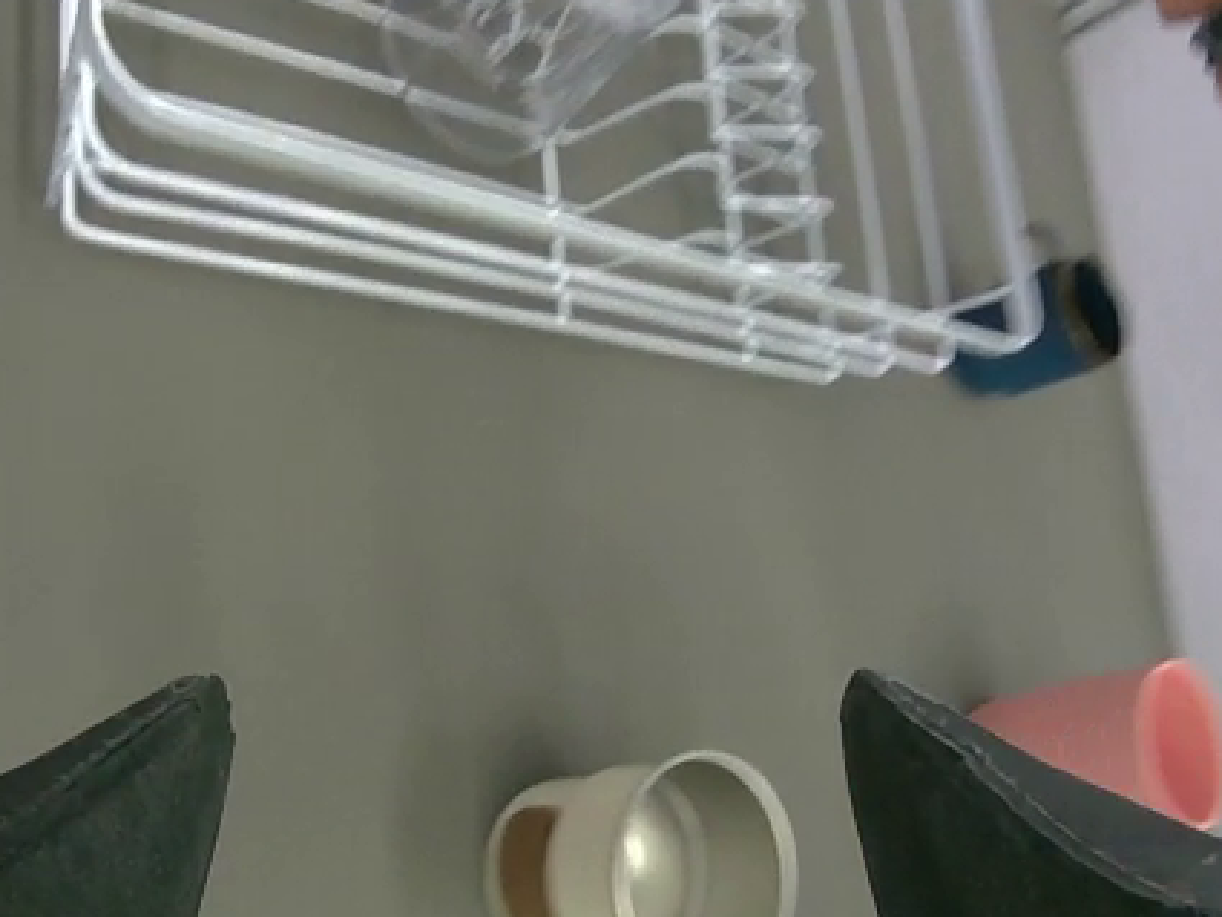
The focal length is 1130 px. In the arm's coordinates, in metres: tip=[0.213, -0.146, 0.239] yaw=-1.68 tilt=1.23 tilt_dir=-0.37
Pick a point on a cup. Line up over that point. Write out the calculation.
Cup: at (680, 835)
Where the gripper would land: (82, 796)
Gap right in the picture ≈ 0.198 m
Gap up in the picture ≈ -0.008 m
Picture right, in the arm's axes = (cos(yaw), sin(yaw)) = (cos(-1.68), sin(-1.68)) = (-0.109, -0.994)
Picture up, in the arm's axes = (-sin(yaw), cos(yaw)) = (0.994, -0.109)
Move = gap right · picture right + gap up · picture up = 0.198 · (-0.109, -0.994) + (-0.008) · (0.994, -0.109) = (-0.030, -0.196) m
Target = tip + move = (0.213, -0.146) + (-0.030, -0.196) = (0.183, -0.342) m
Length of the move = √((-0.030)² + (-0.196)²) = 0.198 m
Lined up before moving (within 0.02 m)? 0.198 ≥ 0.02, so no
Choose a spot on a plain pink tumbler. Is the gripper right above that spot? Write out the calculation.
Plain pink tumbler: at (1140, 734)
Where the gripper would land: (82, 796)
Gap right in the picture ≈ 0.428 m
Gap up in the picture ≈ 0.037 m
Picture right, in the arm's axes = (cos(yaw), sin(yaw)) = (cos(-1.68), sin(-1.68)) = (-0.109, -0.994)
Picture up, in the arm's axes = (-sin(yaw), cos(yaw)) = (0.994, -0.109)
Move = gap right · picture right + gap up · picture up = 0.428 · (-0.109, -0.994) + 0.037 · (0.994, -0.109) = (-0.010, -0.429) m
Target = tip + move = (0.213, -0.146) + (-0.010, -0.429) = (0.203, -0.575) m
Length of the move = √((-0.010)² + (-0.429)²) = 0.429 m
Lined up (within 0.02 m)? 0.429 ≥ 0.02, so no
